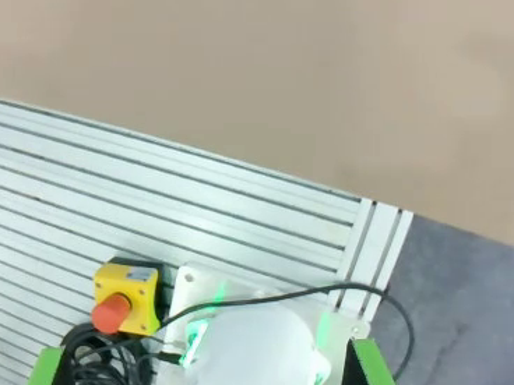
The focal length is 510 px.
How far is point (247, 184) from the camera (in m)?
0.567
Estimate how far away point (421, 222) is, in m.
1.244
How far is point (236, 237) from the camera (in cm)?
59.3
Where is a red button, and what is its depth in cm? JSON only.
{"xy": [112, 311], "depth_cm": 56.6}
